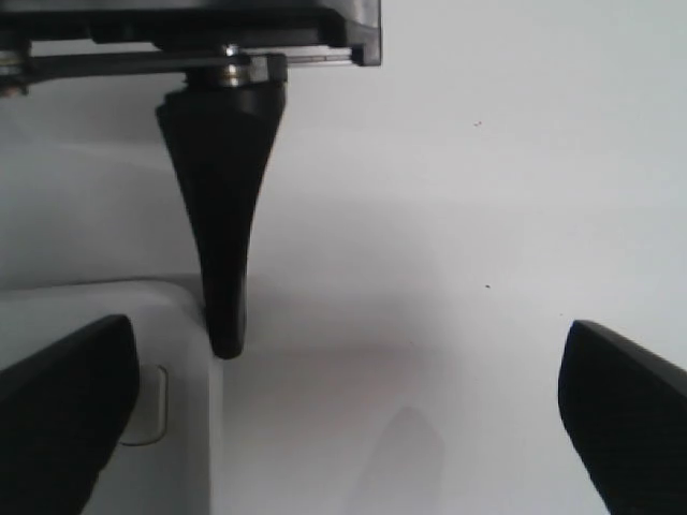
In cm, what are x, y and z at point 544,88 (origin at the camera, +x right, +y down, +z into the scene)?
(8.5, -6.3, 22.6)

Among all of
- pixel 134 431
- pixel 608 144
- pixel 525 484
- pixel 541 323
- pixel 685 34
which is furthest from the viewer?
pixel 685 34

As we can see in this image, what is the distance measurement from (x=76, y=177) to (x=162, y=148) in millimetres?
30

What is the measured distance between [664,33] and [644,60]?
2.3 cm

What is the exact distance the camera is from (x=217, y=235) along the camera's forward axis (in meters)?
0.120

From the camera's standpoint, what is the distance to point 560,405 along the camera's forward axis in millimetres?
122

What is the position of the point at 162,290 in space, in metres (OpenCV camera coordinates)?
(-0.049, 0.015, 0.146)

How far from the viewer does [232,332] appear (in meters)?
0.140

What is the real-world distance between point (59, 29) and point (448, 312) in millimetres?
137

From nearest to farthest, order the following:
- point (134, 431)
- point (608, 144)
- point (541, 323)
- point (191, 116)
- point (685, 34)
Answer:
point (191, 116) < point (134, 431) < point (541, 323) < point (608, 144) < point (685, 34)

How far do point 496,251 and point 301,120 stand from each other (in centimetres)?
8.8

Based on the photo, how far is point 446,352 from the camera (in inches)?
6.91

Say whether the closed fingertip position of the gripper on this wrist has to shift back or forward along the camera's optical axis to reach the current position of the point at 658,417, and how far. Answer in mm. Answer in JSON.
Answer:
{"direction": "back", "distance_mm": 32}

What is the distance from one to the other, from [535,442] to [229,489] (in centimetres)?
9.4

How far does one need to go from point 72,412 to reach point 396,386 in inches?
3.93

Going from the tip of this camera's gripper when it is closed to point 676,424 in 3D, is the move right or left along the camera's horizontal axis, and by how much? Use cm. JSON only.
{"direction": "right", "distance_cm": 5.1}

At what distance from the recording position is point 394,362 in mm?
172

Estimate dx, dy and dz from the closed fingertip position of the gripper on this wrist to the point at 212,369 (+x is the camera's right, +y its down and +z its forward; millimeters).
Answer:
(-36, 1, 18)

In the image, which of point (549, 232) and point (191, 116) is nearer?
point (191, 116)

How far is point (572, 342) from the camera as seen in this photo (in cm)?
11.6

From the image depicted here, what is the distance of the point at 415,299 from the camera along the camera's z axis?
0.181 meters

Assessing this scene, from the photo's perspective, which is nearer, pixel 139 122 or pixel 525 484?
pixel 525 484

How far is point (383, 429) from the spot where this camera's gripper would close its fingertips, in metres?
0.052

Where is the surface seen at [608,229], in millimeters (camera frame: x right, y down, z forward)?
(100, -3, 202)

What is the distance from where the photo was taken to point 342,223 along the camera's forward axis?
18.9cm

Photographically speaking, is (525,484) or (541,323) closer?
(525,484)

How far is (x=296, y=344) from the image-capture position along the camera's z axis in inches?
6.70
